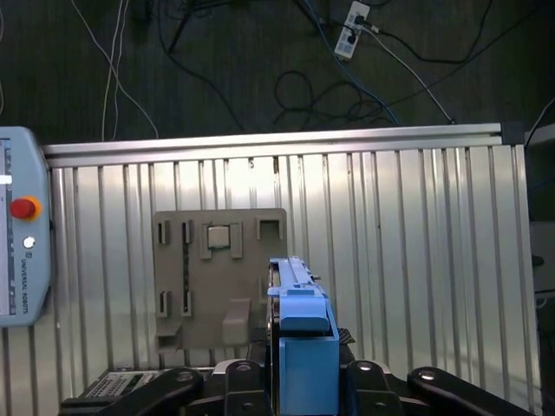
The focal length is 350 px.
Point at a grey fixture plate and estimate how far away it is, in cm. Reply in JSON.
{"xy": [217, 277], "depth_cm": 53.9}
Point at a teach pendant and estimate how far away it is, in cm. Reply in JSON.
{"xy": [22, 229], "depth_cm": 50.4}
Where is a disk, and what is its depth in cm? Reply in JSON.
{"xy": [299, 321], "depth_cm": 12.1}
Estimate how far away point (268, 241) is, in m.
0.543
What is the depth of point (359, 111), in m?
1.418
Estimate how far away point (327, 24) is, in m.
1.402
